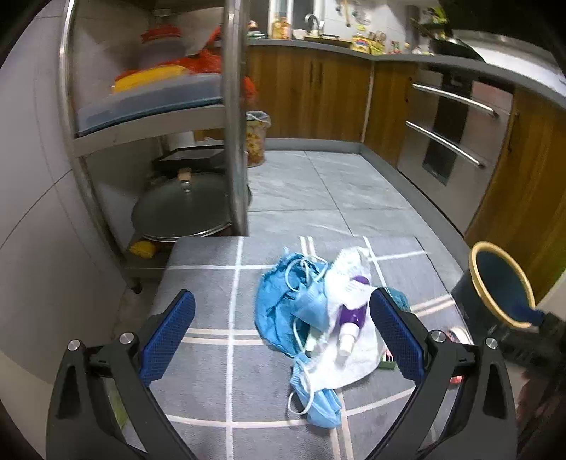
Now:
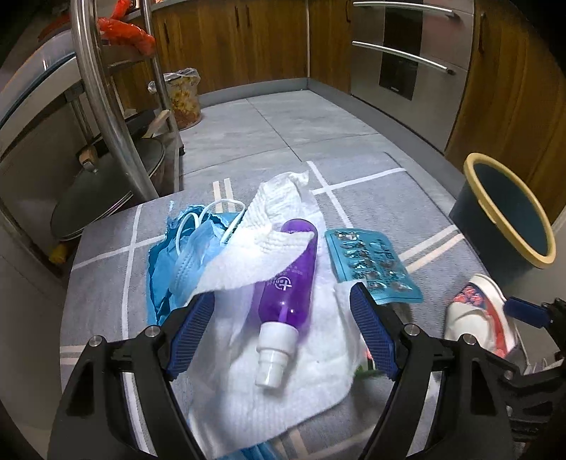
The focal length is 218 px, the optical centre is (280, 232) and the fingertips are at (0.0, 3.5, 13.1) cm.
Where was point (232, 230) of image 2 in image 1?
[323, 275]
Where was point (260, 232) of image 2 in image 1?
[344, 280]
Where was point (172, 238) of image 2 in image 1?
[281, 270]
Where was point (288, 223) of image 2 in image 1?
[355, 277]
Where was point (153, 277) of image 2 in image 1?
[265, 292]
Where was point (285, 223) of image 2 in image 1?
[353, 277]
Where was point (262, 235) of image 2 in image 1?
[346, 282]
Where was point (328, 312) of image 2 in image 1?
[370, 328]
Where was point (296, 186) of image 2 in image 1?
[360, 256]
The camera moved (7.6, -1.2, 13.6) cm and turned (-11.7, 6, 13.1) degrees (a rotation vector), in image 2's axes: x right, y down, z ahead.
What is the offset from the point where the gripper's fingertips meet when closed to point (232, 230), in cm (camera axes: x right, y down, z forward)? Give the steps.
Same point in image 1: (323, 275)
Lens distortion: small
Without the rotation = (323, 275) rotated by (11.7, -6, -13.1) degrees = (303, 222)
Parallax in x = 303 - 232 = 71 px
Pixels from centre = 303 - 280 = 23 px
Depth = (focal length * move right - pixels from centre * move ahead) / parallax = (218 * 7.6 - 23 * 13.6) / 71 = (1656.8 - 312.8) / 71 = 1344 / 71 = 18.9 cm
Right of the camera = (x - centre x) * depth / focal length = (232 - 280) * 18.9 / 218 = -4.2 cm
Down from the camera = (y - centre y) * depth / focal length = (230 - 232) * 18.9 / 218 = -0.2 cm
Offset = (right, down, depth) - fingertips = (-4.2, -0.2, 18.9) - (0.0, 3.5, 13.1) = (-4.2, -3.7, 5.8) cm
Between the fingers? no
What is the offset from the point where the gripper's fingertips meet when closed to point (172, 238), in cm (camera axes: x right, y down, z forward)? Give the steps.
Same point in image 1: (281, 270)
Lens distortion: too large to triangulate
Depth by eye ≈ 18.9 cm
Right of the camera ≈ -10.3 cm
Down from the camera ≈ 0.6 cm
Offset = (right, down, depth) - fingertips = (-10.3, 0.6, 18.9) - (0.0, 3.5, 13.1) = (-10.3, -2.9, 5.8) cm
Between the fingers? no
